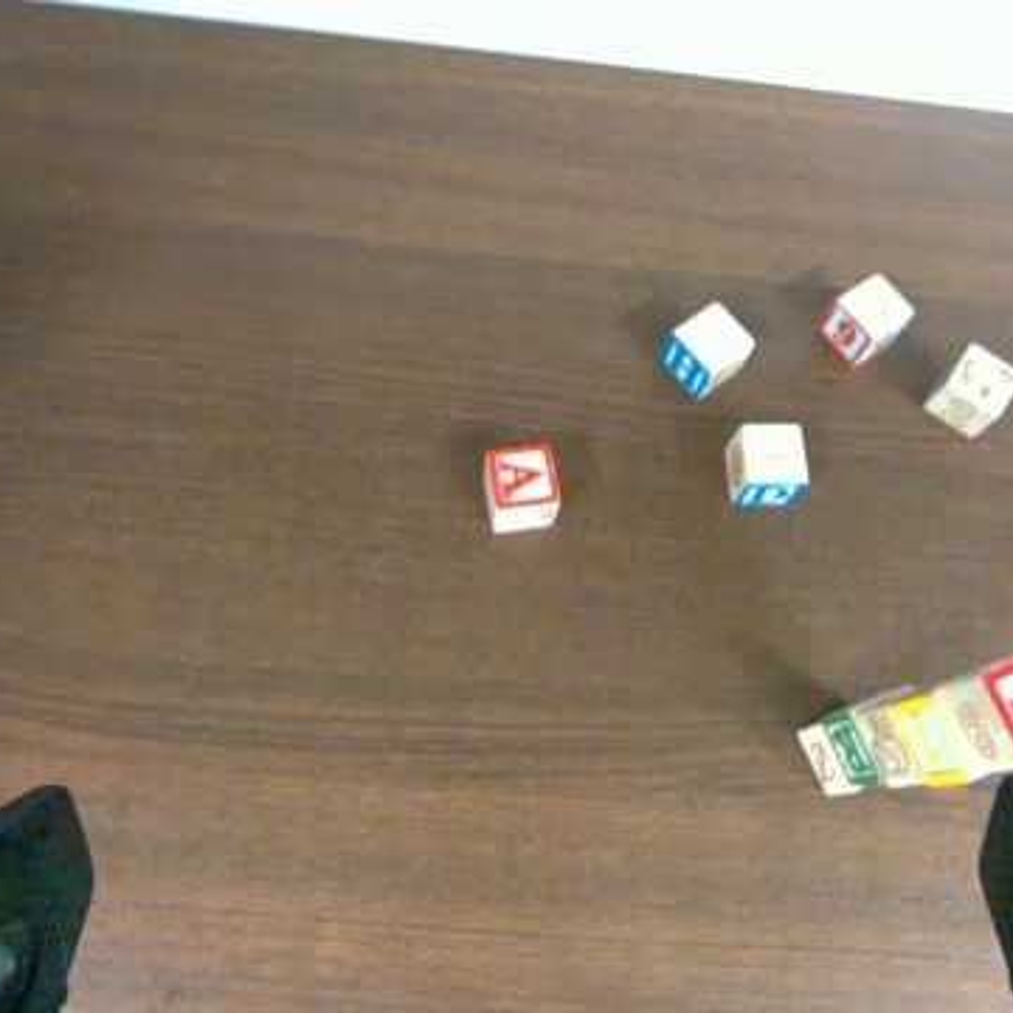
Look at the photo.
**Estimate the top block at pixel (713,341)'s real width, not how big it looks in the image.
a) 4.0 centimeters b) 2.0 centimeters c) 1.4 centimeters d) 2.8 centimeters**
a) 4.0 centimeters

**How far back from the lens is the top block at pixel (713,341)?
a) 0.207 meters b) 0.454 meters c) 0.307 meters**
b) 0.454 meters

